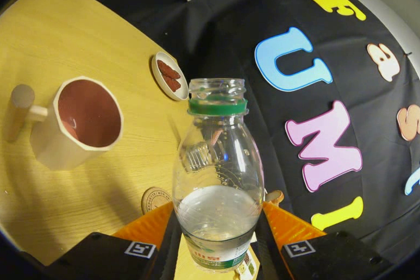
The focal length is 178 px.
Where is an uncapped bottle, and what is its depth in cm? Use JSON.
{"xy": [218, 170], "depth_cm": 9.0}
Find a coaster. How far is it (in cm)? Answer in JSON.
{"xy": [155, 199], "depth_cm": 31.9}
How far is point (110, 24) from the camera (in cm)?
38.6
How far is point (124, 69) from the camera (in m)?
0.41
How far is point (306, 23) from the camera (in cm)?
65.7
